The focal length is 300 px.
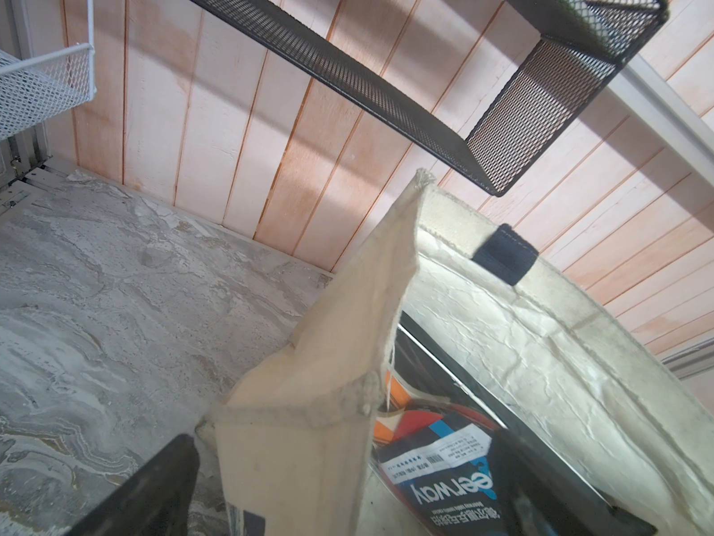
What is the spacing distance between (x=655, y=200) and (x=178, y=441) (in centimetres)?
58.0

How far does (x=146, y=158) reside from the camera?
15.00 inches

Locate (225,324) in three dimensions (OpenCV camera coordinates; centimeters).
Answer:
(-15.1, 6.1, 33.8)

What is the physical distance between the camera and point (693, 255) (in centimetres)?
48.3

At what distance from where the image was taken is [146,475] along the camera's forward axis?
73mm

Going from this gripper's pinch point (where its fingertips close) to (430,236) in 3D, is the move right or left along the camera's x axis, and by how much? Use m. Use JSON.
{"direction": "right", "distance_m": 0.044}

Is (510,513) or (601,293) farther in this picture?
(601,293)

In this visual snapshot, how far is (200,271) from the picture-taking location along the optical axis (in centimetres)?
36.3

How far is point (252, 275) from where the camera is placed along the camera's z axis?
400 mm

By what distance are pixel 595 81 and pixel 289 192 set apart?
0.326 metres

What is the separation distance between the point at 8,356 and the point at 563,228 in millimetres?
636

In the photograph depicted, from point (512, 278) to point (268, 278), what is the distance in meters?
0.315

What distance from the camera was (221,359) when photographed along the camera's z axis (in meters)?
0.311

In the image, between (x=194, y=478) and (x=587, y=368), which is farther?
(x=587, y=368)

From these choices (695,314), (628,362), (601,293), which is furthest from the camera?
(695,314)

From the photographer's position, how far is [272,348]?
0.348m

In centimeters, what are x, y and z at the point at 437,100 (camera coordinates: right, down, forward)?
(8.9, -17.5, 34.3)

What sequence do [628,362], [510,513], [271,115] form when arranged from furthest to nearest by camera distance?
[271,115] → [628,362] → [510,513]

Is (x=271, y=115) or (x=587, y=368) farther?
(x=271, y=115)

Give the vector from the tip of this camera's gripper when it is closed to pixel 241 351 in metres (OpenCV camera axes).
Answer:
(-0.125, 0.035, 0.233)

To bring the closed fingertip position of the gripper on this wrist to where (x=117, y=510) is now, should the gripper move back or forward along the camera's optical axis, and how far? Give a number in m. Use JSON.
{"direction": "back", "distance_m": 0.032}

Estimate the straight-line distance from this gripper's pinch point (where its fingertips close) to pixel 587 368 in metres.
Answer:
0.180

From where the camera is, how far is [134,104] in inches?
13.47

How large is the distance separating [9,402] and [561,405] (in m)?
0.404

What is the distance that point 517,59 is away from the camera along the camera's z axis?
32.1 centimetres

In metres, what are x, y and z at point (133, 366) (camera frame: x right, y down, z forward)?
(-0.207, 0.086, 0.268)

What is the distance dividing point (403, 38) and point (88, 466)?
444 millimetres
